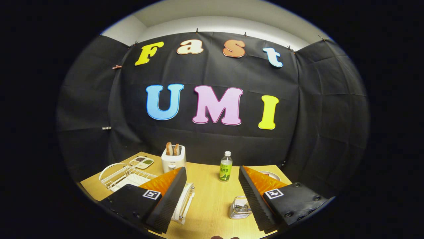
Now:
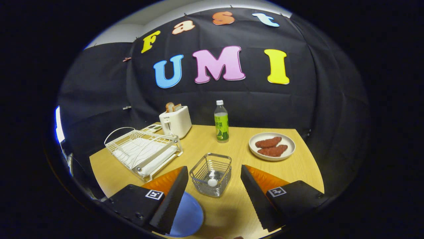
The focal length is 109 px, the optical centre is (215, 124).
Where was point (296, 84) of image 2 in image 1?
[279, 128]
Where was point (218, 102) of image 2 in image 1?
[226, 153]
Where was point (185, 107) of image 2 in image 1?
[183, 148]
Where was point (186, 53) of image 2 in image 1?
[188, 84]
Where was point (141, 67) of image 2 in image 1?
[131, 83]
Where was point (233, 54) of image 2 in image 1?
[235, 97]
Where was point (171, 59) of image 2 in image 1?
[168, 87]
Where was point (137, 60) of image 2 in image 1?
[129, 72]
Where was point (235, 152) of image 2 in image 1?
[239, 191]
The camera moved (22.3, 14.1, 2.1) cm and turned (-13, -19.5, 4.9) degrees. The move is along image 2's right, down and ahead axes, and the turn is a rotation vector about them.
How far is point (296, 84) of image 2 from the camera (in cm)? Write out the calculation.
In image 1: (279, 128)
Lens distortion: too large to triangulate
Estimated depth ≈ 54.1 cm
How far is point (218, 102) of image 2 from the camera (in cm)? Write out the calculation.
In image 1: (226, 153)
Lens distortion: too large to triangulate
Estimated depth ≈ 45.4 cm
